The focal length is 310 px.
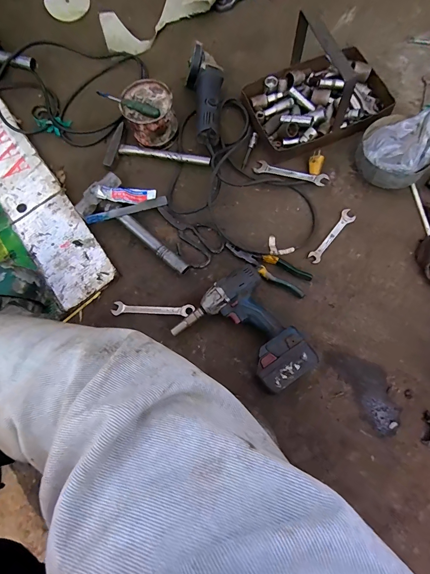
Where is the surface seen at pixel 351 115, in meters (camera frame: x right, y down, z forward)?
(0.305, -0.384, 0.704)

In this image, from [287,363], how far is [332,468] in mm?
217

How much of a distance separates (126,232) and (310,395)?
0.52 metres

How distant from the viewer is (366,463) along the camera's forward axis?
0.57m

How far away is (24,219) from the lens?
2.309 feet

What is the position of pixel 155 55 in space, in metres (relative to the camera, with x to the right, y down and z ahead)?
(-0.147, -0.572, 0.775)

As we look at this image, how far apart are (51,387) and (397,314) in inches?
25.05

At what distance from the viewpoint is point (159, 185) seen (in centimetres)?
73.1

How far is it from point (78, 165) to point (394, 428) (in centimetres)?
86.3

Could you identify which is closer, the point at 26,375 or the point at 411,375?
the point at 26,375

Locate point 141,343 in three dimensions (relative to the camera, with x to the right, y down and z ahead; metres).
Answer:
(-0.046, 0.035, 0.196)

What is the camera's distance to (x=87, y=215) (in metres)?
0.69

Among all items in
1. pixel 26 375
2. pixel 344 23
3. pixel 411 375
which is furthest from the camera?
pixel 344 23

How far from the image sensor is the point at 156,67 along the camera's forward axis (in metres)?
0.77

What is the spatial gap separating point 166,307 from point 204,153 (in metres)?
0.38

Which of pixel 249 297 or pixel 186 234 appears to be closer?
pixel 249 297

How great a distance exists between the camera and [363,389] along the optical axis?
0.61 metres

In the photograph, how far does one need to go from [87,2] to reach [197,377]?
1049 mm

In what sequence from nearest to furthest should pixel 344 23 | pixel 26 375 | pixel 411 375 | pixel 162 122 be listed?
pixel 26 375 < pixel 411 375 < pixel 162 122 < pixel 344 23

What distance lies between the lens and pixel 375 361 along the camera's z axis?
2.021 feet

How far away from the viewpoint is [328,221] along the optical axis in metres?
0.68

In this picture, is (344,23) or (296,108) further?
(344,23)

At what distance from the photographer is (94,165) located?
0.73 meters
